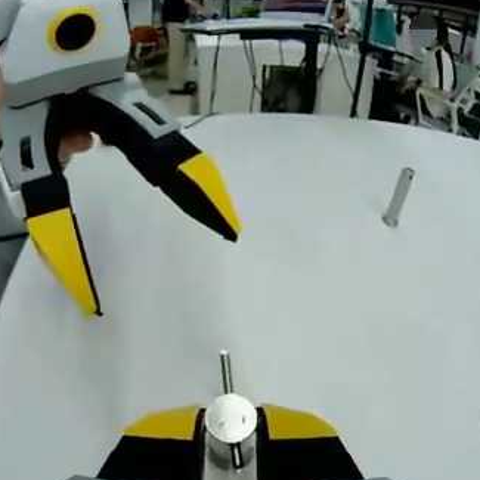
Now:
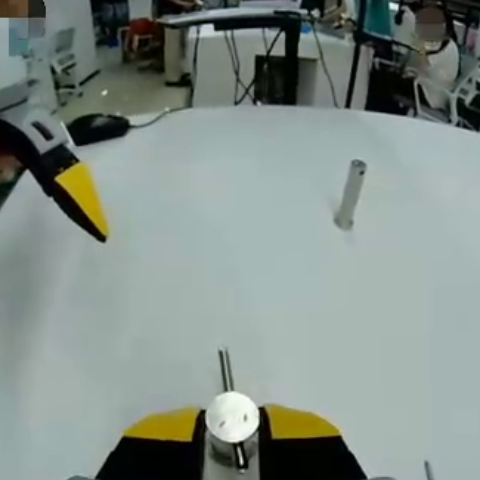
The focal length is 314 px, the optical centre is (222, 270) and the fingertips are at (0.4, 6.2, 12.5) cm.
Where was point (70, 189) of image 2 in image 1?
[197, 180]
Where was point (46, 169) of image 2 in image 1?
[158, 155]
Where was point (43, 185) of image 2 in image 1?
[146, 173]
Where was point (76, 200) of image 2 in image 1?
[205, 192]
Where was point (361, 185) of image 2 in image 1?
[408, 189]
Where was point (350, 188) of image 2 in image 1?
[399, 192]
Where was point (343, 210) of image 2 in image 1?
[390, 211]
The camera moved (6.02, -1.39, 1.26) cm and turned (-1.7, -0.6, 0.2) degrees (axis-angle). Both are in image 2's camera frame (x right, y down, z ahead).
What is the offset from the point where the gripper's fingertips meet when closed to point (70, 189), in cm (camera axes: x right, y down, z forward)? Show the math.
Same point in image 1: (197, 180)
Lens distortion: too large to triangulate
Estimated depth ≈ 15.1 cm
Right of the camera ≈ -8.2 cm
Down from the camera ≈ -4.3 cm
Offset = (right, down, depth) - fingertips = (-8.2, -4.3, 15.1) - (0.4, 6.2, 12.5) = (-8.6, -10.5, 2.6) cm
Between the fingers? no
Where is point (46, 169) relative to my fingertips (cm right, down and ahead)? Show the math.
Same point in image 1: (158, 155)
Lens distortion: too large to triangulate
Estimated depth ≈ 15.1 cm
Right of the camera ≈ -10.0 cm
Down from the camera ≈ -5.7 cm
Offset = (right, down, depth) - fingertips = (-10.0, -5.7, 15.1) - (0.4, 6.2, 12.5) = (-10.4, -11.9, 2.6) cm
Between the fingers? no
